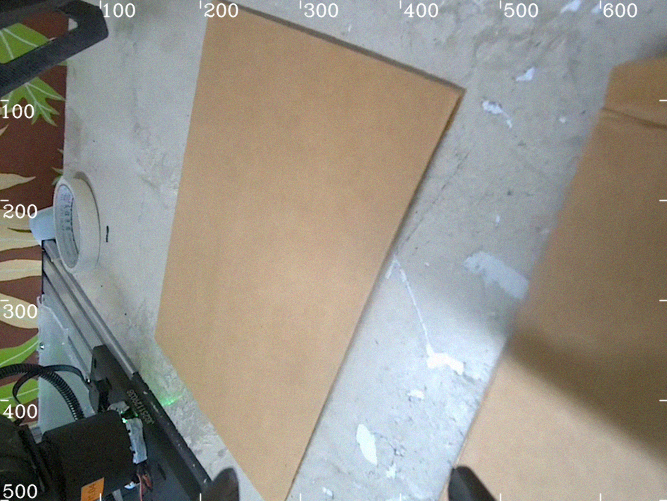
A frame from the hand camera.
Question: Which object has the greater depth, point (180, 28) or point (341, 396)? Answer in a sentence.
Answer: I think point (180, 28).

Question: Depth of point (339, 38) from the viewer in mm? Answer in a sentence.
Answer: It's 177 millimetres away.

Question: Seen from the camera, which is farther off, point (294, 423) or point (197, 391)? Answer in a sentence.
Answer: The farther one is point (197, 391).

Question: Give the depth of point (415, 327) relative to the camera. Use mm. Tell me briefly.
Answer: Roughly 157 millimetres.

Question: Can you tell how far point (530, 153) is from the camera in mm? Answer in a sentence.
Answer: I'd say 127 millimetres.

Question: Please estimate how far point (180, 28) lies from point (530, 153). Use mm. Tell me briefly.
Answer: 244 millimetres

